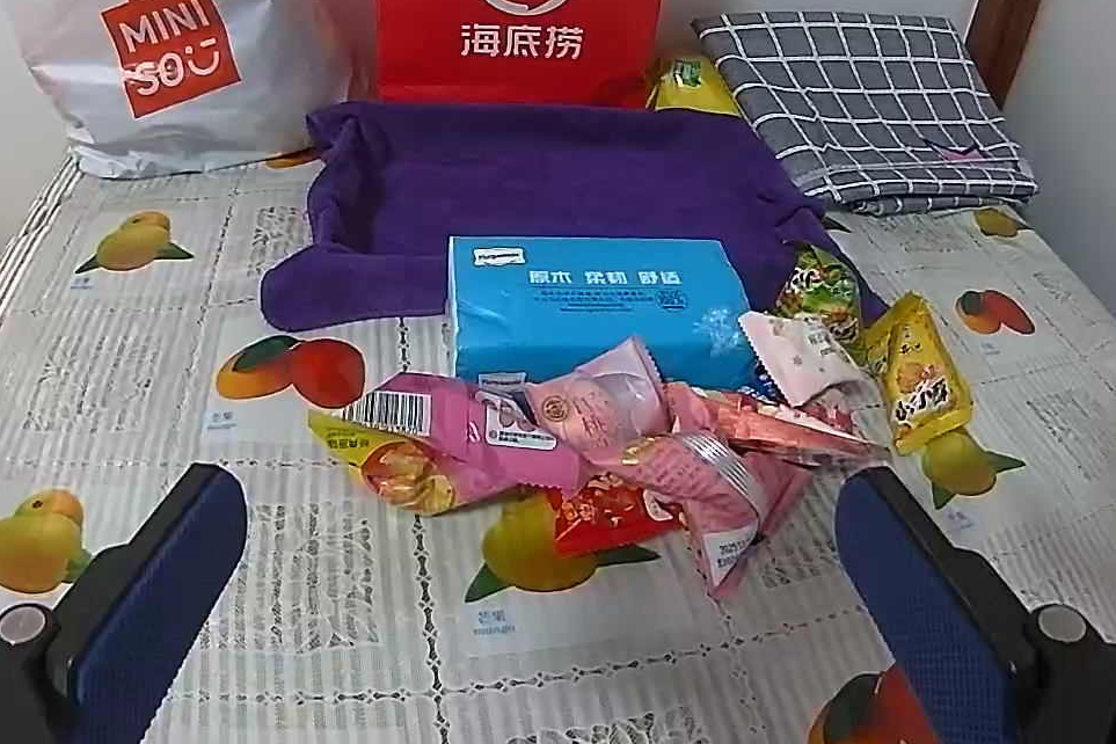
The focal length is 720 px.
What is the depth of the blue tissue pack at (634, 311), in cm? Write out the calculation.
True size: about 14.6 cm
Endpoints: (450, 308), (743, 314)
Size in the image = sqrt((743 - 450)^2 + (314 - 308)^2) = 293 px
Depth = focal length * true size / size in the image = 720 * 14.6 / 293 = 35.9 cm
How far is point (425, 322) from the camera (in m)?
0.411
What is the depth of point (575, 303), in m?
0.344
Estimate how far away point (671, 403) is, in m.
0.319
